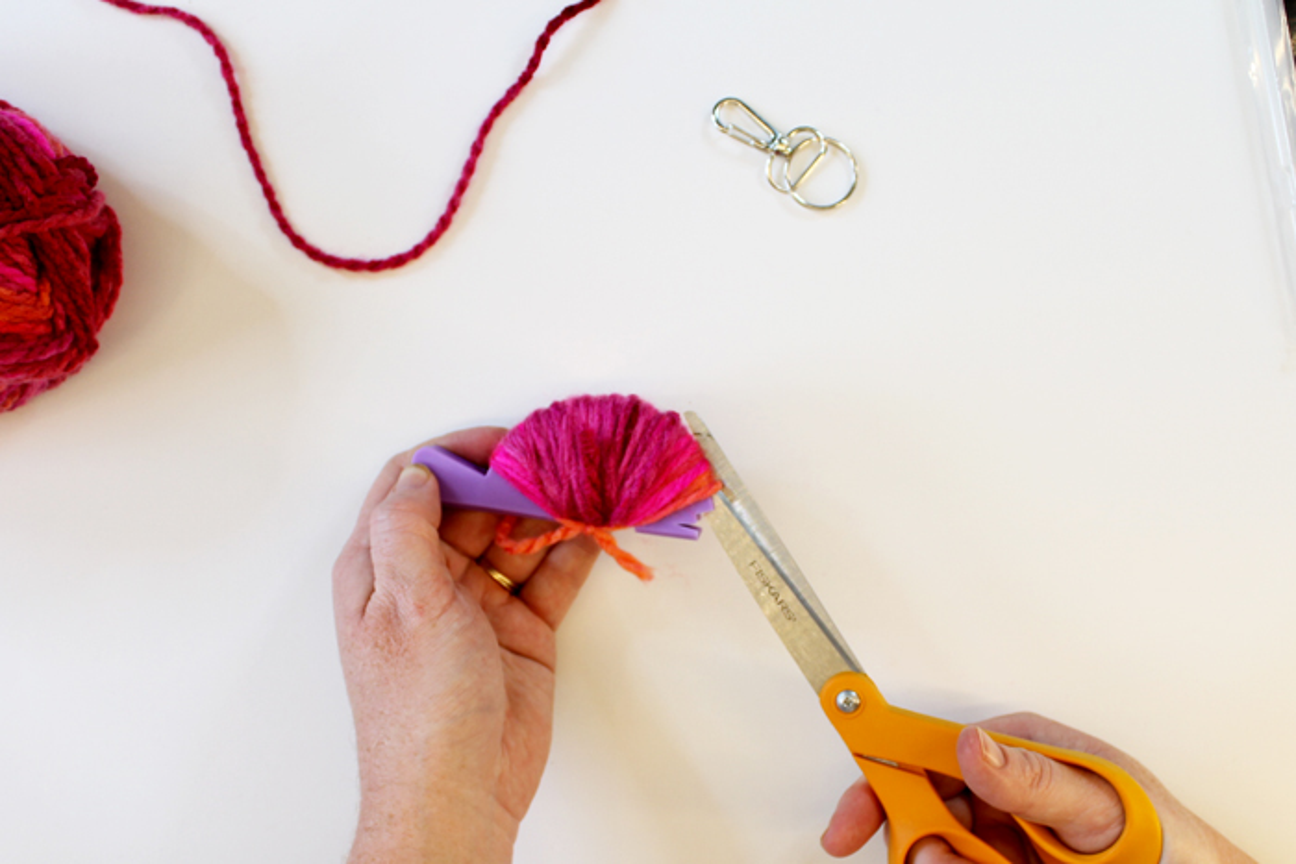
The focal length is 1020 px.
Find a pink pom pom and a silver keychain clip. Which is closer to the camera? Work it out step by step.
Pink pom pom: pixel (602, 470), depth ≈ 34.0 cm
Silver keychain clip: pixel (785, 150), depth ≈ 39.2 cm
Compare the depths: 34.0 < 39.2
Answer: pink pom pom
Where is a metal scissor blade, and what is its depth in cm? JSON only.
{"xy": [771, 574], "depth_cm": 34.9}
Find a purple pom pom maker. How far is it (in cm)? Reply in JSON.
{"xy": [513, 502], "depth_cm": 35.4}
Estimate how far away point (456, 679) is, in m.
0.335
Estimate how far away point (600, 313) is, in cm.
39.0
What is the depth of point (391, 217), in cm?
39.3
